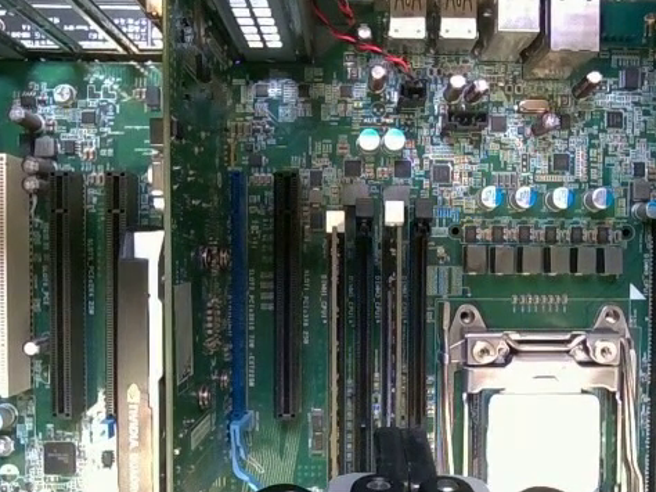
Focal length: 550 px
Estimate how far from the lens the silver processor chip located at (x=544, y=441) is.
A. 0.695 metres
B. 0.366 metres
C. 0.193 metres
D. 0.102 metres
C.
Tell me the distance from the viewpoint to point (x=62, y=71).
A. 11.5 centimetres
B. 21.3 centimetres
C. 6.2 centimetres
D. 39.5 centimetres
B.
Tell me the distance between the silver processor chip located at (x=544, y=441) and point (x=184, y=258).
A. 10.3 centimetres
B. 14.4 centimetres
B.
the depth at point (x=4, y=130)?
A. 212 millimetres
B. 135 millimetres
A.
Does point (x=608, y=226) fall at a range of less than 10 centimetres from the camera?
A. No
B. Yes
A.
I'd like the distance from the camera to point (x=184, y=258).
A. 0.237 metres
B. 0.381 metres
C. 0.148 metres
C.
